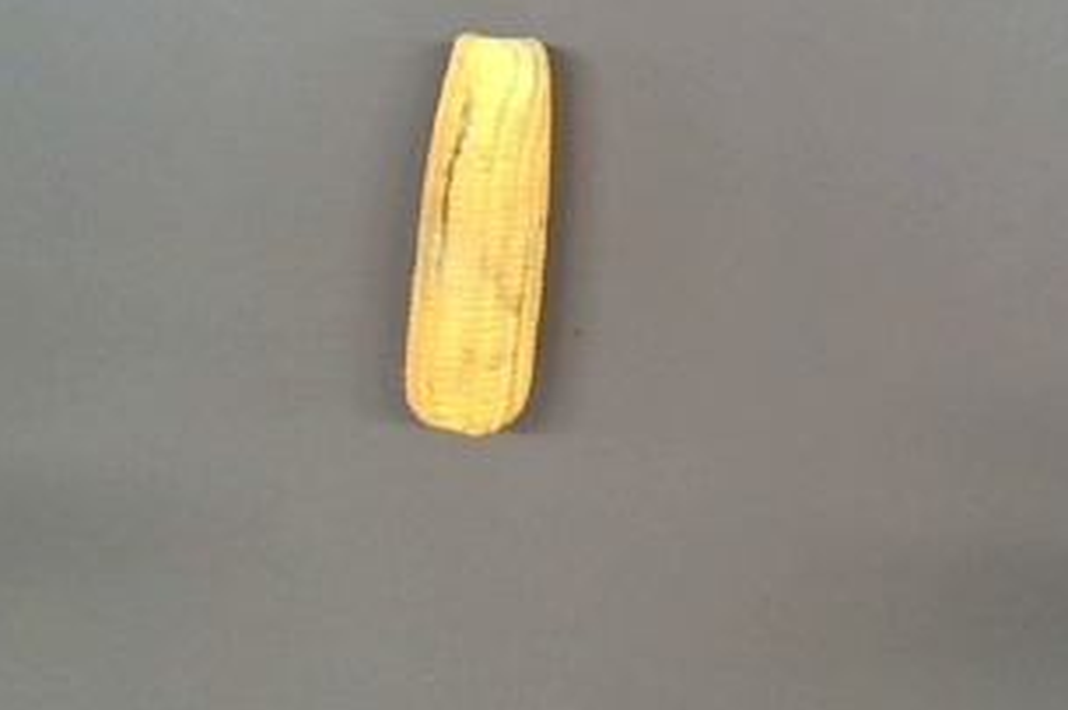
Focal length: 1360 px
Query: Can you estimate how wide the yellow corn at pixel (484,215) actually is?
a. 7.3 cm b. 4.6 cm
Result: b
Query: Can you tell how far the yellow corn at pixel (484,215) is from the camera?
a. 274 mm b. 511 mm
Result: b
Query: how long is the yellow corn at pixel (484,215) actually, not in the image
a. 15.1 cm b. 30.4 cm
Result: a
